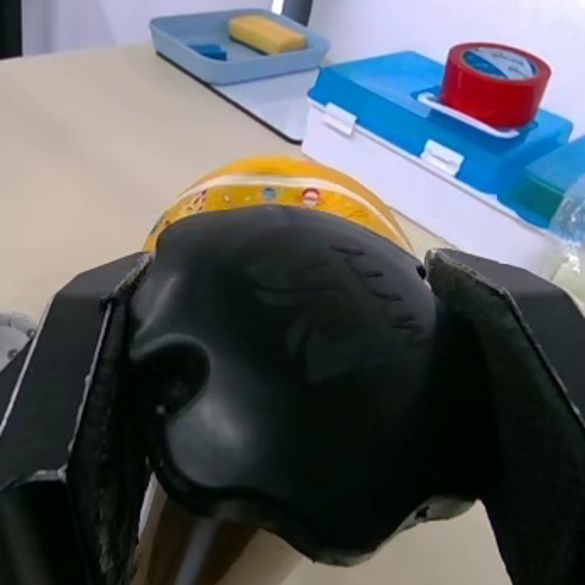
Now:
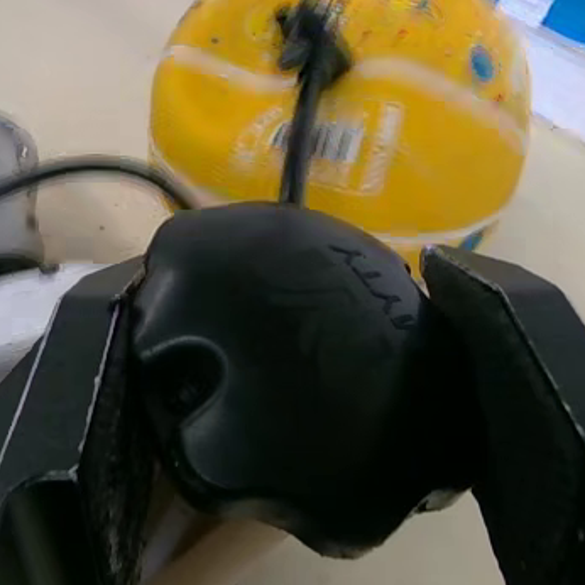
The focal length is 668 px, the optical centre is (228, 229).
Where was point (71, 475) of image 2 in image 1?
on the gripper
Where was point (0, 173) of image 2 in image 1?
hidden
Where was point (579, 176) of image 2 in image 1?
hidden
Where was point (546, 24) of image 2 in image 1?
[459, 178]
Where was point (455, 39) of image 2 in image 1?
hidden
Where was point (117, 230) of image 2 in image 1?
hidden
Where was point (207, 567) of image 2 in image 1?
on the gripper
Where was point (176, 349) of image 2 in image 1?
on the gripper
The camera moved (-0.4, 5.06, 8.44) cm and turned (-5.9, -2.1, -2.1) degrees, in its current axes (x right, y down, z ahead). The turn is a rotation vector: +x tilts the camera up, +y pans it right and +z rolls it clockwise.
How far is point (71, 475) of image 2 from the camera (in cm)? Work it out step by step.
Match in image 1: it moves with the camera, so can't triangulate
Estimated depth ~ 5.7 cm
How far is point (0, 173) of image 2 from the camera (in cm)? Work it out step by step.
Match in image 1: hidden, so can't triangulate
Estimated depth ~ 24.8 cm
